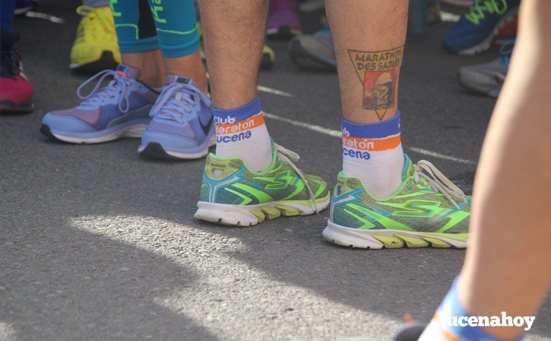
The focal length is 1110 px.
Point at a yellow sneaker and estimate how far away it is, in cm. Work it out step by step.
Pixel: (95, 40)
Endpoints: (93, 70), (96, 7)
Size in pixels = sqrt((96 - 93)^2 + (70 - 7)^2) = 63 px
Physical size: about 15.4 cm
Distance from the camera = focal length * physical size / size in pixels = 1110 * 15.4 / 63 = 271.3 cm
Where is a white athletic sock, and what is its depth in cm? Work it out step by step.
Pixel: (374, 155)
Endpoints: (364, 123), (387, 196)
Size in pixels = sqrt((387 - 364)^2 + (196 - 123)^2) = 77 px
Physical size: about 11.3 cm
Distance from the camera = focal length * physical size / size in pixels = 1110 * 11.3 / 77 = 162.9 cm
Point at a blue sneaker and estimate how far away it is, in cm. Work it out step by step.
Pixel: (104, 110)
Endpoints: (45, 135), (153, 90)
Size in pixels = sqrt((153 - 45)^2 + (135 - 90)^2) = 117 px
Physical size: about 23.0 cm
Distance from the camera = focal length * physical size / size in pixels = 1110 * 23.0 / 117 = 218.2 cm
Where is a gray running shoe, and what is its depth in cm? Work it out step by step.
Pixel: (487, 74)
Endpoints: (467, 89), (514, 43)
Size in pixels = sqrt((514 - 467)^2 + (89 - 43)^2) = 66 px
Physical size: about 15.2 cm
Distance from the camera = focal length * physical size / size in pixels = 1110 * 15.2 / 66 = 255.6 cm
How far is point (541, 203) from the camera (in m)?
1.232
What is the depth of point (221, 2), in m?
1.705
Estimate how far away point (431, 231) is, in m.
1.668
